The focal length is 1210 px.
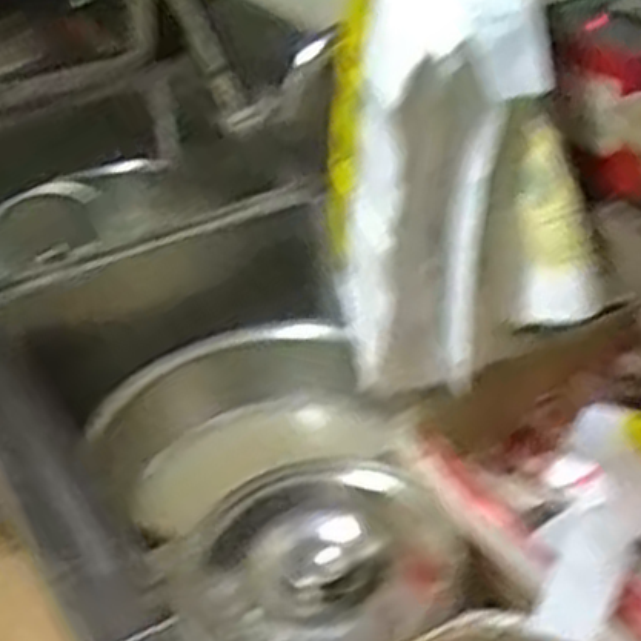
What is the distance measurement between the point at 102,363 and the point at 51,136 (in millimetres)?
409

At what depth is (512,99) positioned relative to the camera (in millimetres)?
681

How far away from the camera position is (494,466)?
84.8cm

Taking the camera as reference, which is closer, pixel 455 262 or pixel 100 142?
pixel 455 262

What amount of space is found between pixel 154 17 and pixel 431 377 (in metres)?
1.380

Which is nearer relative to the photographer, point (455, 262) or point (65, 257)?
point (455, 262)

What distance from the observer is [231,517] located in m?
0.833

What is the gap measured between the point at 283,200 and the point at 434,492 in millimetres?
719

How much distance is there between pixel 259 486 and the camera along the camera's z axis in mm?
847

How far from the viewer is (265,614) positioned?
30.16 inches

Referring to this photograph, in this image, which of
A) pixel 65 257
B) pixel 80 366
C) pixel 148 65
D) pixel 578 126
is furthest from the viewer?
pixel 148 65

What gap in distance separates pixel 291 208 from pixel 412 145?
790 mm

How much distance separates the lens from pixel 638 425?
2.229ft

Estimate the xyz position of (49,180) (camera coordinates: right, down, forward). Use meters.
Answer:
(-0.369, -0.193, 1.690)

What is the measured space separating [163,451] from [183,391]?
6.9 cm

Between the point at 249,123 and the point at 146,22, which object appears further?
the point at 146,22

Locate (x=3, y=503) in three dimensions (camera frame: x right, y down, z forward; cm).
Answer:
(-51.2, 29.4, 207.0)

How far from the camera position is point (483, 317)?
2.504 feet

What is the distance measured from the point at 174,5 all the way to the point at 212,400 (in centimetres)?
78.3

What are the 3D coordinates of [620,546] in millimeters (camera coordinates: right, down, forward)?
(179, 135, 728)

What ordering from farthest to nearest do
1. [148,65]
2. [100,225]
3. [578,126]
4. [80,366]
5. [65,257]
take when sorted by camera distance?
[148,65]
[100,225]
[80,366]
[65,257]
[578,126]

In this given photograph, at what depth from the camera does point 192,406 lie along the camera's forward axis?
141.2cm

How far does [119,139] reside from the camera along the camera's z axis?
1764 millimetres
